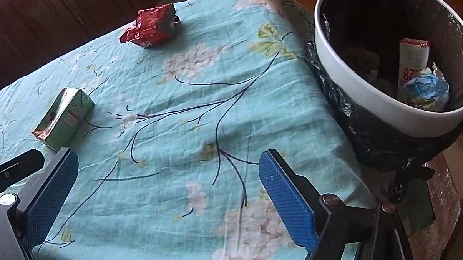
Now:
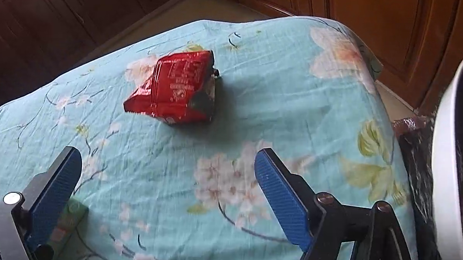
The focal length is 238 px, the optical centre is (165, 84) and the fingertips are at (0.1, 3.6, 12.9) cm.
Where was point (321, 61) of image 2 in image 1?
[241, 2]
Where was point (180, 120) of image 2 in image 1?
[152, 40]
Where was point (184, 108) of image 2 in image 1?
[154, 29]
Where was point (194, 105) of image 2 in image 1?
[160, 27]
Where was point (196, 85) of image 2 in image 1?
[161, 17]
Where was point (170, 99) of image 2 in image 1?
[146, 26]
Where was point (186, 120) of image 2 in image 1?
[156, 39]
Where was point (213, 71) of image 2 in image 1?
[174, 16]
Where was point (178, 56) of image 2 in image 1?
[152, 7]
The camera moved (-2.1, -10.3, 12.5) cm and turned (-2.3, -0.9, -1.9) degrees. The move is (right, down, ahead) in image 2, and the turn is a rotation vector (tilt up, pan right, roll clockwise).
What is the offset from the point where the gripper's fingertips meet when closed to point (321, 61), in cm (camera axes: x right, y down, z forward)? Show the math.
In image 1: (241, 2)
Lens distortion: too large to triangulate
Estimated depth ≈ 17.5 cm
Right of the camera ≈ 13.6 cm
Down from the camera ≈ -2.0 cm
Offset = (right, down, depth) - fingertips = (13.6, -2.0, 17.5) - (0.1, 3.6, 12.9) = (13.5, -5.6, 4.6) cm
If I closed now, would that point be between the fingertips? no
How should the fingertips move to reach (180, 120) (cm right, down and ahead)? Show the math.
In image 1: (152, 40)
Lens distortion: small
Without the rotation = (152, 40) rotated by (2.3, 0.9, 1.9) degrees = (157, 30)
Parallax in y = 30 - 120 = -90 px
Pixels from centre = 30 - 84 = -54 px
Depth = (focal length · move down - pixels from centre · move ahead) / parallax = (238 · (-10.3) - (-54) · 12.5) / (-90) = (-2451.4 - (-675)) / (-90) = -1776.4 / (-90) = 19.7 cm
Right of the camera = (x - centre x) · depth / focal length = (180 - 165) · 19.7 / 238 = 1.2 cm
Down from the camera = (y - centre y) · depth / focal length = (120 - 84) · 19.7 / 238 = 3.0 cm
Offset = (right, down, depth) - fingertips = (1.2, 3.0, 19.7) - (0.1, 3.6, 12.9) = (1.1, -0.6, 6.8) cm
If I closed now, would that point be between the fingertips? no
